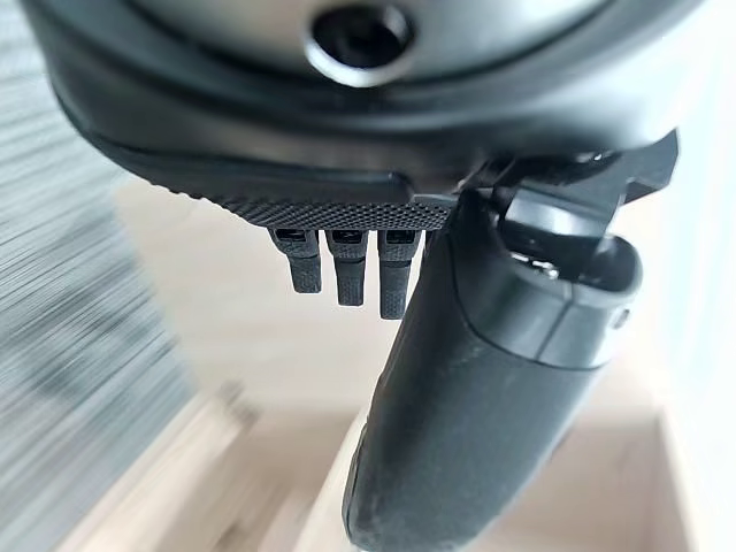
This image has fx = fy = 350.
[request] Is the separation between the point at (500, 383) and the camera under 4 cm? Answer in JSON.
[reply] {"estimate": false}
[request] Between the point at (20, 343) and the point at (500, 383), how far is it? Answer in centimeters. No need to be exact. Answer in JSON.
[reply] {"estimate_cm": 70}
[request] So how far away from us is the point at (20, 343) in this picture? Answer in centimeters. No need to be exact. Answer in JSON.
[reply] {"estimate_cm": 50}
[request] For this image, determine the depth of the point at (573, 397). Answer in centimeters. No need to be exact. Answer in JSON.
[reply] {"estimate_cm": 7}
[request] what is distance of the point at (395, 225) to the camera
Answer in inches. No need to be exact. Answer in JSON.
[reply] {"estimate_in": 4}
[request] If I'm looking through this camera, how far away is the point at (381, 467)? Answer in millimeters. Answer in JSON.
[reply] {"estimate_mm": 89}
